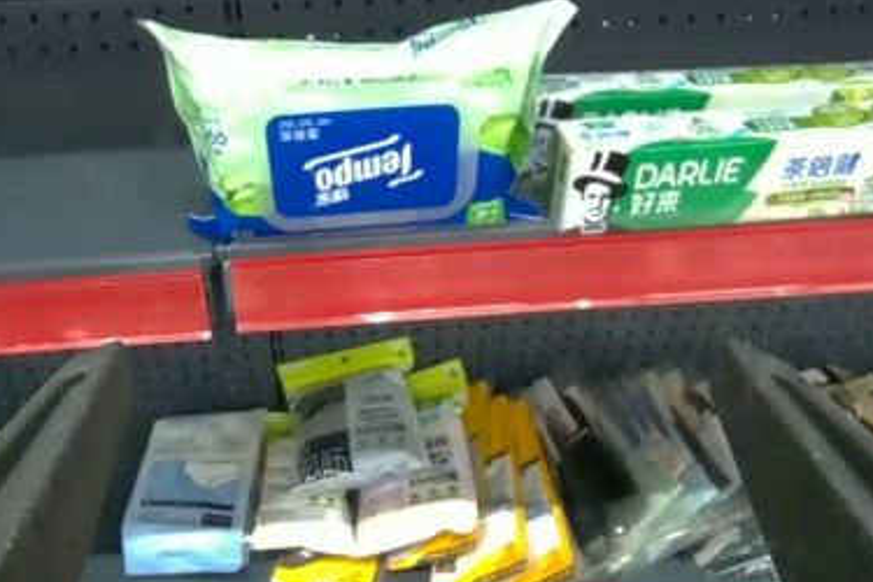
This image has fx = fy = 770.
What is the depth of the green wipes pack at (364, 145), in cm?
37.0
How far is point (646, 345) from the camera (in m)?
0.912
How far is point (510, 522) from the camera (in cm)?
73.5
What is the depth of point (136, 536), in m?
0.745
